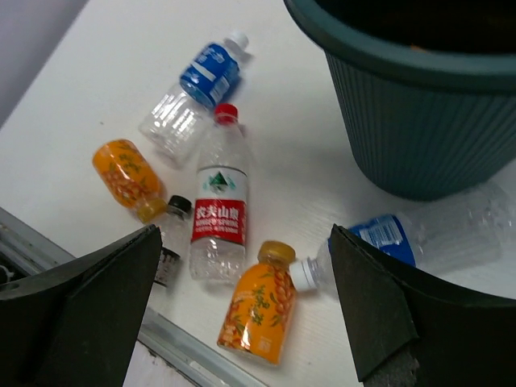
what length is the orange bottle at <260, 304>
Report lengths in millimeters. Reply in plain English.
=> The longest measurement of the orange bottle at <260, 304> is around 114 mm.
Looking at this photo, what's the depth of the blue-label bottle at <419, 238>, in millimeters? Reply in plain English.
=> In this image, the depth of the blue-label bottle at <419, 238> is roughly 332 mm.
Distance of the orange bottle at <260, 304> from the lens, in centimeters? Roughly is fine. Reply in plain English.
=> Looking through the camera, the orange bottle at <260, 304> is about 29 cm away.
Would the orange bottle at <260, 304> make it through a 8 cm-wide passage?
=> Yes.
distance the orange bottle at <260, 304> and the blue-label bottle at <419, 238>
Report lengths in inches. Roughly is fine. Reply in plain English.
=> Measured in 3D, the distance from the orange bottle at <260, 304> to the blue-label bottle at <419, 238> is 7 in.
